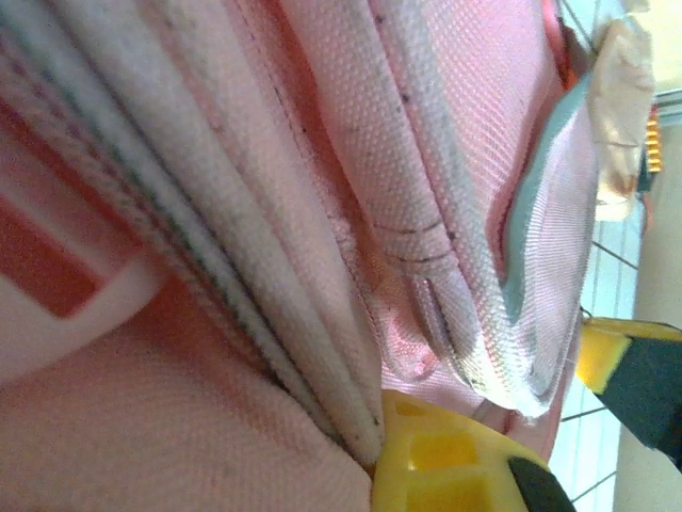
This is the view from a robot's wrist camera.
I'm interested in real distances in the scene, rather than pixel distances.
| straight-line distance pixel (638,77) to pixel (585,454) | 17.9in |
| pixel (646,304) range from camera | 26.3in |
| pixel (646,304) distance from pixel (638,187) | 8.2in |
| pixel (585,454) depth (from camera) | 20.1in |
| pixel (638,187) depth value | 22.9in |
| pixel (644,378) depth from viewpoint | 8.2in |
